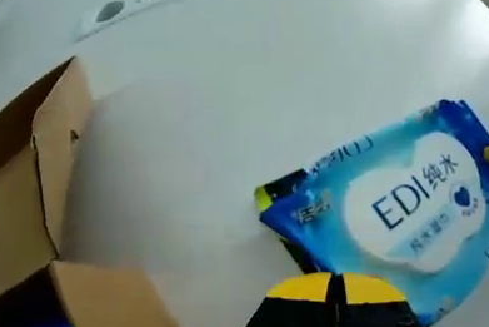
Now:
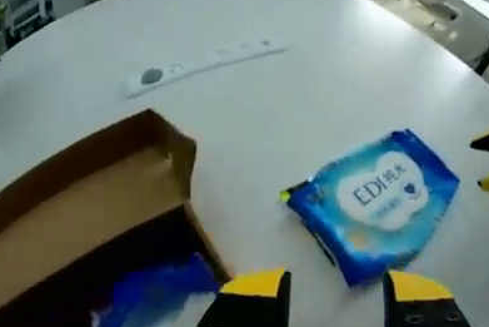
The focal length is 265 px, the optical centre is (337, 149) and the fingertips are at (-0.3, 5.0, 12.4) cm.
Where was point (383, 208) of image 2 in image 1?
[421, 233]
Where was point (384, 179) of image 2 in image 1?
[425, 181]
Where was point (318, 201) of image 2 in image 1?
[310, 220]
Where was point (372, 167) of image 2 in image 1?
[406, 158]
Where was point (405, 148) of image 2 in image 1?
[456, 128]
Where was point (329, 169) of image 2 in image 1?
[336, 160]
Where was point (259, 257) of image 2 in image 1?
[217, 302]
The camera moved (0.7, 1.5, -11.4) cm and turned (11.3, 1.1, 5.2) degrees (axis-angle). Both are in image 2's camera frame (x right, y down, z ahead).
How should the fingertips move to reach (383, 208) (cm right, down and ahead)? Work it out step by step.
Same point in image 1: (421, 233)
Lens distortion: small
Without the rotation = (421, 233) rotated by (-11.3, -1.1, -5.2) degrees = (433, 286)
Shift in y = 286 − 208 = 78 px
Pixels from centre = 286 − 149 = 137 px
Depth = (focal length × move down − pixels from centre × move ahead) / shift = (265 × 1.5 − 137 × (-11.4)) / 78 = (397.5 − (-1561.8)) / 78 = 1959.3 / 78 = 25.1 cm
Right of the camera ≈ 4.5 cm
Down from the camera ≈ 5.7 cm
From the fingertips = (right, down, depth) − fingertips = (4.5, 5.7, 25.1) − (-0.3, 5.0, 12.4) = (4.8, 0.7, 12.7) cm
Between the fingers? no
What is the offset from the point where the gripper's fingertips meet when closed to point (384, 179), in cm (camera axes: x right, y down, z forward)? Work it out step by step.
Same point in image 1: (425, 181)
Lens distortion: small
Without the rotation = (425, 181) rotated by (-11.3, -1.1, -5.2) degrees = (428, 227)
Shift in y = 227 − 179 = 48 px
Pixels from centre = 227 − 149 = 78 px
Depth = (focal length × move down − pixels from centre × move ahead) / shift = (265 × 1.5 − 78 × (-11.4)) / 48 = (397.5 − (-889.2)) / 48 = 1286.7 / 48 = 26.8 cm
Right of the camera = (x − centre x) × depth / focal length = (384 − 337) × 26.8 / 265 = 4.8 cm
Down from the camera = (y − centre y) × depth / focal length = (179 − 149) × 26.8 / 265 = 3.0 cm
From the fingertips = (right, down, depth) − fingertips = (4.8, 3.0, 26.8) − (-0.3, 5.0, 12.4) = (5.1, -2.0, 14.4) cm
Between the fingers? no
